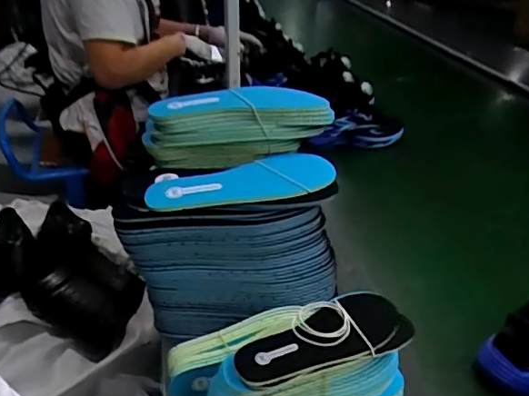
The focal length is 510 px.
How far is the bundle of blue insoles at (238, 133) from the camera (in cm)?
59.4
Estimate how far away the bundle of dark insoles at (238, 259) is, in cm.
59.2
